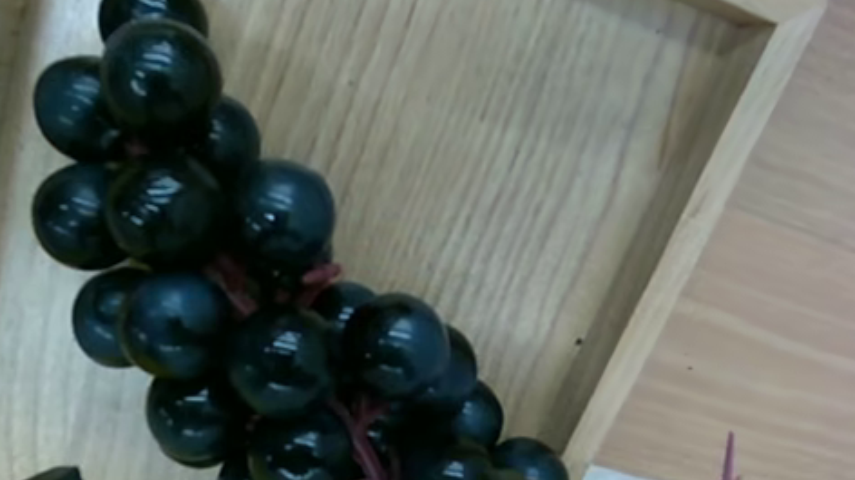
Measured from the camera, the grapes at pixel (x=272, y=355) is 5 in away.
